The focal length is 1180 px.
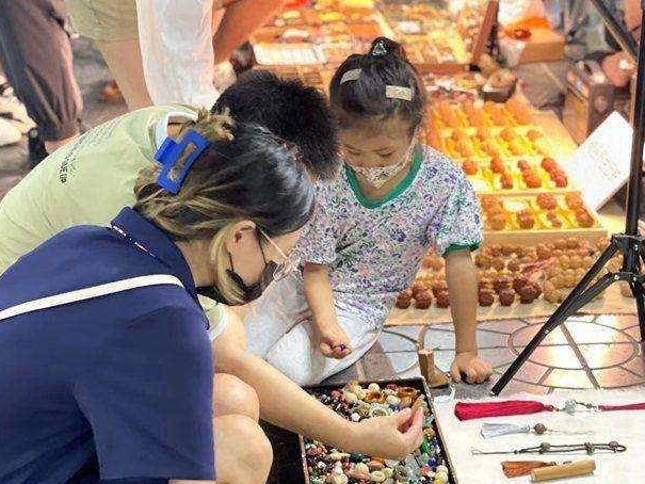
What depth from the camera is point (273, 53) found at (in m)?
5.45

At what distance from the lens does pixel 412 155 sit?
119 inches

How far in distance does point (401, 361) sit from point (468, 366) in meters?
0.23

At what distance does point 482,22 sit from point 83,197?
3586 millimetres

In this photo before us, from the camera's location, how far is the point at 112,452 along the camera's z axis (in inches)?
67.6

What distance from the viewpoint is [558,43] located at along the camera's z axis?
18.9 ft

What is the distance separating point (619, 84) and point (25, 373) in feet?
11.1

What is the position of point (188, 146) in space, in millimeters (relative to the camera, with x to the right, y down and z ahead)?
(-208, -148, 1845)

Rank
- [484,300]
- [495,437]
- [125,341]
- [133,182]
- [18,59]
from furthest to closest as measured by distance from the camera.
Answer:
[18,59], [484,300], [495,437], [133,182], [125,341]

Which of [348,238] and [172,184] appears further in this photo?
[348,238]

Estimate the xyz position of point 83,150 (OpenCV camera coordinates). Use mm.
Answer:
(-455, -174, 2281)

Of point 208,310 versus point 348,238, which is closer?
point 208,310

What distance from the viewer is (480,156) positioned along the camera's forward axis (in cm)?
447

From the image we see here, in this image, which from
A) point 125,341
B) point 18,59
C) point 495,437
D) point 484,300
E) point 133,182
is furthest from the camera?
point 18,59

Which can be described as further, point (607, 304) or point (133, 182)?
point (607, 304)

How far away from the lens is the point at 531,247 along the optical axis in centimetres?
386

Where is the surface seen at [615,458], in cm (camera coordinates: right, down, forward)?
(68, 51, 273)

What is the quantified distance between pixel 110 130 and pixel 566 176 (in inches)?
91.9

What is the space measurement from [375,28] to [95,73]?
139 cm

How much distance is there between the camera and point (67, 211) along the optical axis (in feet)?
7.35

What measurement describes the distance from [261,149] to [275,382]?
2.19ft

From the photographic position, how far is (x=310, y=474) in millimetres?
2589

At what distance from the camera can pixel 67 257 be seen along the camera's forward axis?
1.80 metres
